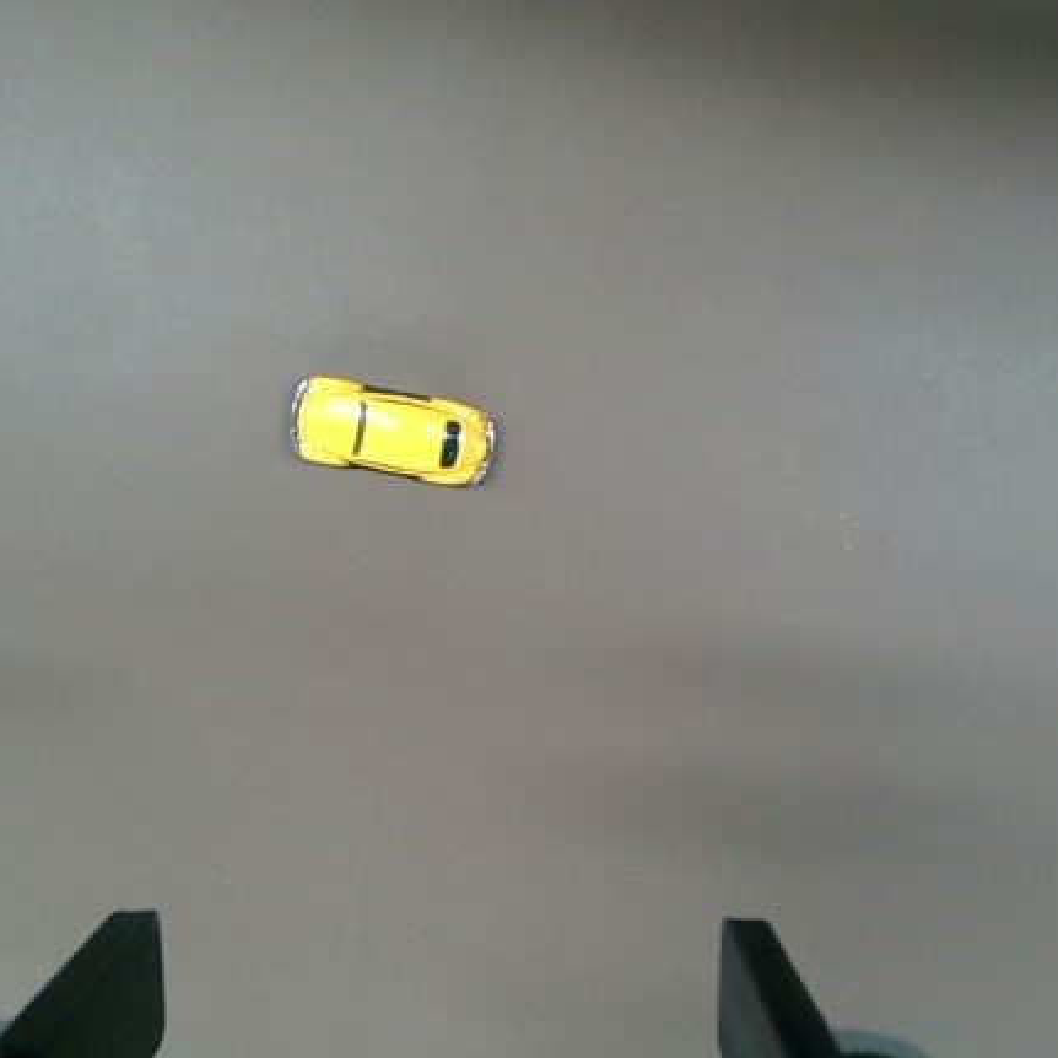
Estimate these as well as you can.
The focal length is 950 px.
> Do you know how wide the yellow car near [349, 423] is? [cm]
4.3 cm
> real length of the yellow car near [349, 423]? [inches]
4.4 in
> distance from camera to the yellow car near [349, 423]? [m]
0.512 m
